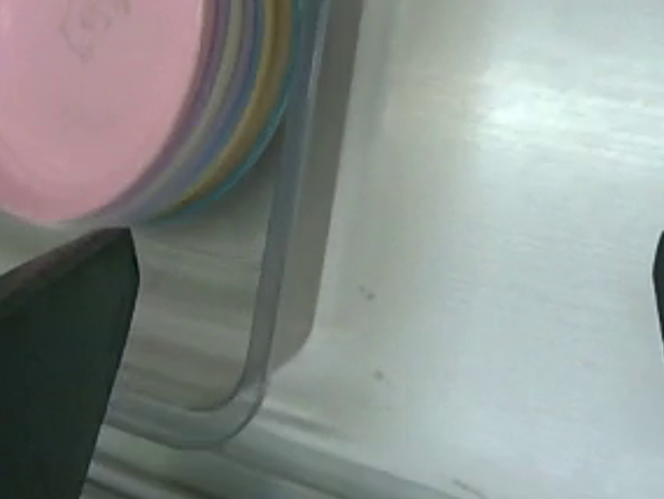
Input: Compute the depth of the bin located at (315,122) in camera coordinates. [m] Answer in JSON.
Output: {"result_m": 0.462}
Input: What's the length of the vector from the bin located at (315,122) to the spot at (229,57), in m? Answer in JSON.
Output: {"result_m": 0.070}
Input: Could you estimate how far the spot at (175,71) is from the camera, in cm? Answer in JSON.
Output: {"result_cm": 40.8}
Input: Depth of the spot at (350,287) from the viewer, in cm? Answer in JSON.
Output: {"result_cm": 46.1}
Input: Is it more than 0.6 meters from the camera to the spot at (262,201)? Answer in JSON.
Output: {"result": false}
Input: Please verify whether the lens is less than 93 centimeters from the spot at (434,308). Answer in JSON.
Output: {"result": true}
